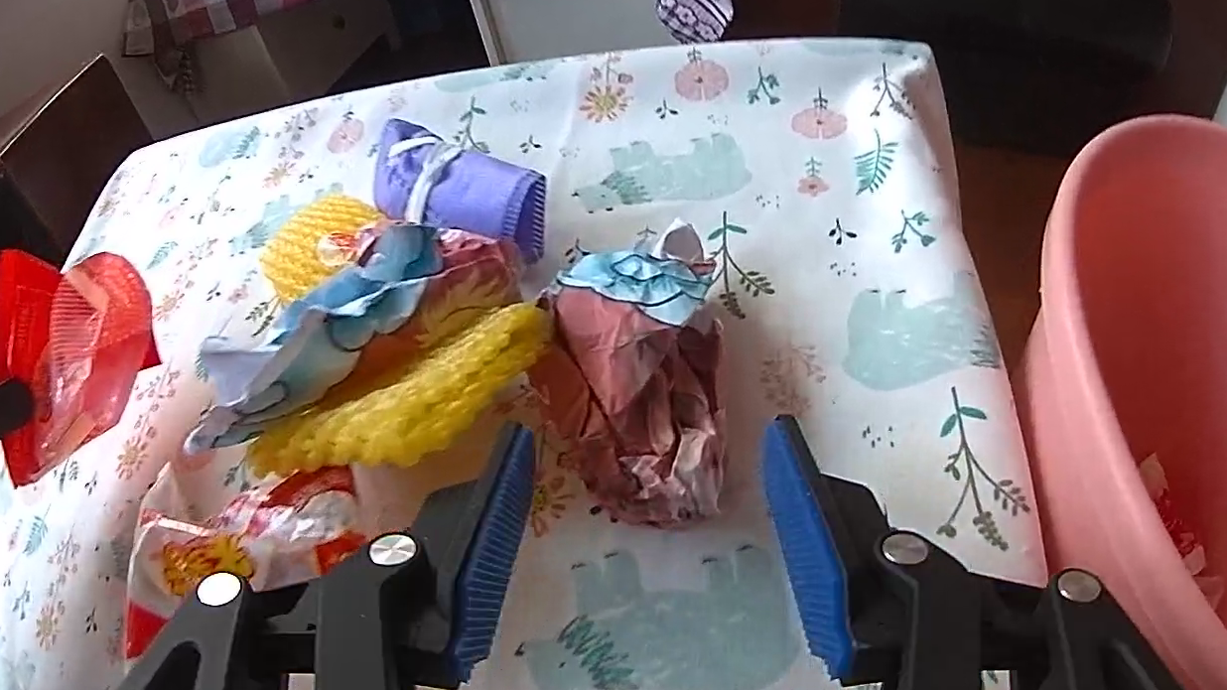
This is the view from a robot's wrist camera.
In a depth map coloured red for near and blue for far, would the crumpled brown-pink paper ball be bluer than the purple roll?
no

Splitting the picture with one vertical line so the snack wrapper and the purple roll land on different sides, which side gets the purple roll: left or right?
right

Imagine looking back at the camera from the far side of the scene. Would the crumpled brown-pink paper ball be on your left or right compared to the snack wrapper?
left

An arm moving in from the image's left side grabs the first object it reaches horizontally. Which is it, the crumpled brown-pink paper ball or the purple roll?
the purple roll

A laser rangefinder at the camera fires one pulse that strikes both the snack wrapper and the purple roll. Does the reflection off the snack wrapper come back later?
no

